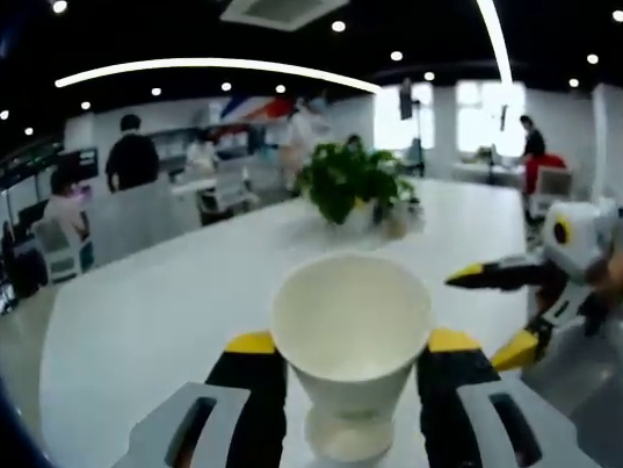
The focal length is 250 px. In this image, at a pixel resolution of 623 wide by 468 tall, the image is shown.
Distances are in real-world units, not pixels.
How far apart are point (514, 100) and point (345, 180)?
514.6 centimetres

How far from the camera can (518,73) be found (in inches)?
109.51

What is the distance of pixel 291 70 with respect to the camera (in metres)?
3.71

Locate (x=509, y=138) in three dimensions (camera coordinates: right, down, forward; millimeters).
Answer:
(3847, -1880, 3434)

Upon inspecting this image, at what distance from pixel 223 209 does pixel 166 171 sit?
8.426 ft

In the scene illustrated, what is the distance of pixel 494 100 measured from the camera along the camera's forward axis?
341.0 centimetres

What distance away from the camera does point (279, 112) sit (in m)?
5.49

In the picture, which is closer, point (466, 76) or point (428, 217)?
point (428, 217)

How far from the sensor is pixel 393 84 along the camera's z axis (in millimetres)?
4822

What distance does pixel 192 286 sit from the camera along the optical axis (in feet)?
1.95

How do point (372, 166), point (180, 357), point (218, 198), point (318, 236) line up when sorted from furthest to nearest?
1. point (218, 198)
2. point (318, 236)
3. point (372, 166)
4. point (180, 357)

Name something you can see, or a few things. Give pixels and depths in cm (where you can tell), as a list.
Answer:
- potted plant [352,181]: 69.8 cm
- paper cup [350,329]

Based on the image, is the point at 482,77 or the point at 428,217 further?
the point at 482,77

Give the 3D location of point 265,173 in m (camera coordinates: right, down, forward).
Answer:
(-0.609, -0.768, 3.094)

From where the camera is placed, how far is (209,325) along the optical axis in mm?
442

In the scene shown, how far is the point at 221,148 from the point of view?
4804mm

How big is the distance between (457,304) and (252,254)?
1.919ft

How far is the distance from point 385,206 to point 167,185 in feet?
3.03
